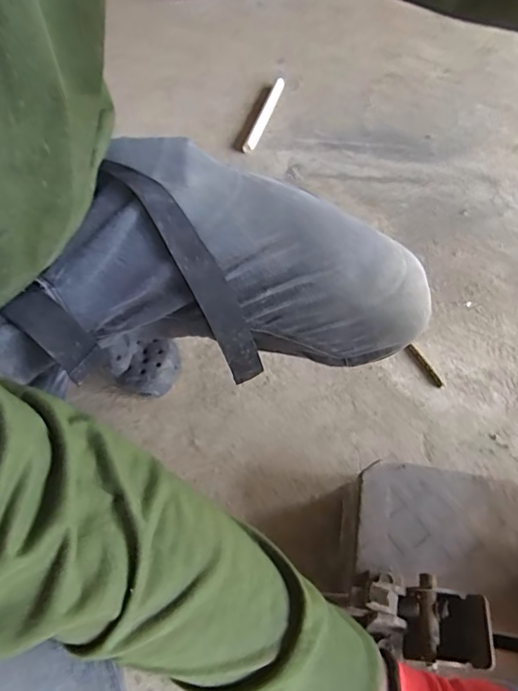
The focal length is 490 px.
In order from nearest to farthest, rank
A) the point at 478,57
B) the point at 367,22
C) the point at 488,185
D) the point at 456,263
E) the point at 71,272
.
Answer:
the point at 71,272, the point at 456,263, the point at 488,185, the point at 478,57, the point at 367,22

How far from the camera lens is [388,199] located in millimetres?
969

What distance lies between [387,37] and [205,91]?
622 mm

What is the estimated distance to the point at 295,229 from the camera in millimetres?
448

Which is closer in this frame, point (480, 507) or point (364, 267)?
point (364, 267)

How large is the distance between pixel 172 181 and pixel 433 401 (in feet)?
1.55

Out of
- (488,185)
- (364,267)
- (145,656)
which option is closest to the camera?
(145,656)

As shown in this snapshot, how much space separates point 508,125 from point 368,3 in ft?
2.64

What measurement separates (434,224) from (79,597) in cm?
88.7

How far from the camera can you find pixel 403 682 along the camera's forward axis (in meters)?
0.27

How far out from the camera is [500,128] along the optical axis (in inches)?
45.36

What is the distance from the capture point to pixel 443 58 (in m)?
1.37

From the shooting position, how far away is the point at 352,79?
1277 mm

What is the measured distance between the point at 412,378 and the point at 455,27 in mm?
1288

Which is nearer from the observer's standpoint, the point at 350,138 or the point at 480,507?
the point at 480,507

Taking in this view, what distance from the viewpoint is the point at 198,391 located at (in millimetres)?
695

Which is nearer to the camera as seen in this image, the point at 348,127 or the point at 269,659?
the point at 269,659

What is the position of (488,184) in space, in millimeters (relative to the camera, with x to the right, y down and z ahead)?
(470, -331, 1003)

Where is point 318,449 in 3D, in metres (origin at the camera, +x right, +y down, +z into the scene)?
(0.078, 0.136, 0.644)

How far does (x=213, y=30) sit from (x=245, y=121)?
61.4cm

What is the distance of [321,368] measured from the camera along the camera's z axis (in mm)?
716

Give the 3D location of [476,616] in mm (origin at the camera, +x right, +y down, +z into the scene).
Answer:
(177, 220, 399)

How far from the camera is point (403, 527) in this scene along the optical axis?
50.8cm
